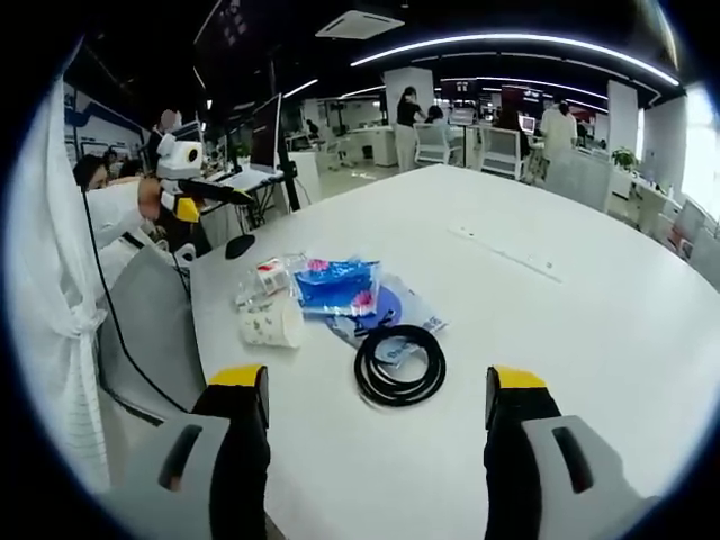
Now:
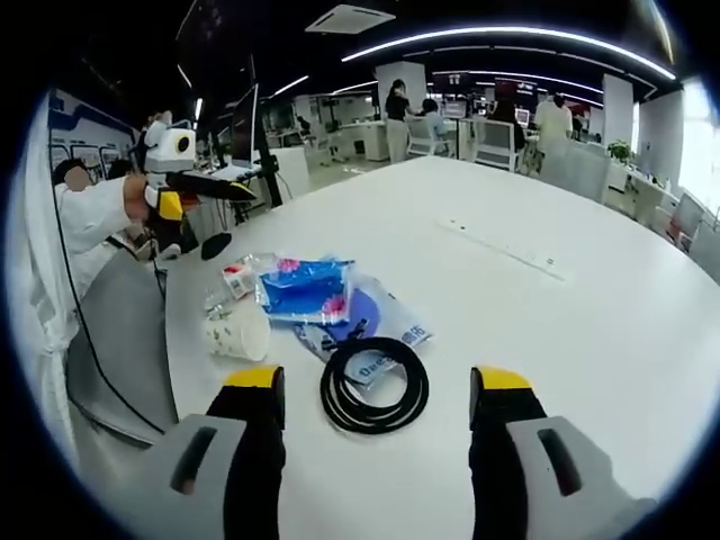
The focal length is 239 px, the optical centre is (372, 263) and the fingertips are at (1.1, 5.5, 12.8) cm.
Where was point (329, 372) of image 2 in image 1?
[360, 356]
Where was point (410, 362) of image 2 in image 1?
[430, 346]
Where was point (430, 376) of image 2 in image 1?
[446, 357]
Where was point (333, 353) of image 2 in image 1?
[364, 340]
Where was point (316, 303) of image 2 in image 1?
[346, 297]
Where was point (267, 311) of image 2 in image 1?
[301, 304]
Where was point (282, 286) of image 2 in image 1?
[315, 283]
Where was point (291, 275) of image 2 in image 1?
[321, 273]
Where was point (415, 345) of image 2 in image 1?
[434, 332]
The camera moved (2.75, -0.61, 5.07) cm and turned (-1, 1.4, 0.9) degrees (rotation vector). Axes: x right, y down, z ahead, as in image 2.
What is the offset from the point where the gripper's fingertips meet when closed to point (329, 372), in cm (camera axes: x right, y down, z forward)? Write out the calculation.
In image 1: (360, 356)
Lens distortion: too large to triangulate
Depth ≈ 23.0 cm
Right of the camera ≈ -4.5 cm
Down from the camera ≈ 11.6 cm
From the fingertips = (right, down, depth) − fingertips = (-4.5, 11.6, 23.0) − (1.1, 5.5, 12.8) = (-5.6, 6.1, 10.2) cm
Between the fingers? no
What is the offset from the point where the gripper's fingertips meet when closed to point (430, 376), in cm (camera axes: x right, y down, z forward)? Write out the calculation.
In image 1: (446, 357)
Lens distortion: small
Without the rotation = (446, 357) rotated by (1, -1.4, -0.9) degrees = (441, 350)
Disparity in y = 350 − 376 = -26 px
Pixels from centre = 350 − 263 = 87 px
Depth = (focal length × move down − pixels from centre × move ahead) ÷ disparity = (239 × (-0.61) − 87 × 5.07) ÷ (-26) = (-145.79 − 441.09) ÷ (-26) = -586.88 ÷ (-26) = 22.6 cm
Right of the camera ≈ 6.2 cm
Down from the camera ≈ 12.0 cm
From the fingertips = (right, down, depth) − fingertips = (6.2, 12.0, 22.6) − (1.1, 5.5, 12.8) = (5.1, 6.5, 9.8) cm
Between the fingers? no
